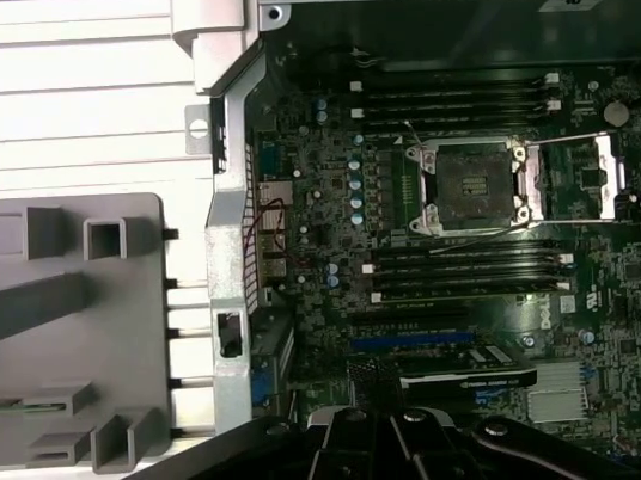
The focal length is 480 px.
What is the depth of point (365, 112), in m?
0.358
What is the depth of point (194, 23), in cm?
21.4
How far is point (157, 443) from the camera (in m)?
0.363
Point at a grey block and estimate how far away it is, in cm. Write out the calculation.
Pixel: (121, 443)
Endpoints: (91, 441), (153, 441)
Size in the image = 153 - 91 = 62 px
Actual size ≈ 4.3 cm
Depth = focal length · actual size / size in the image = 480 · 4.3 / 62 = 33.3 cm
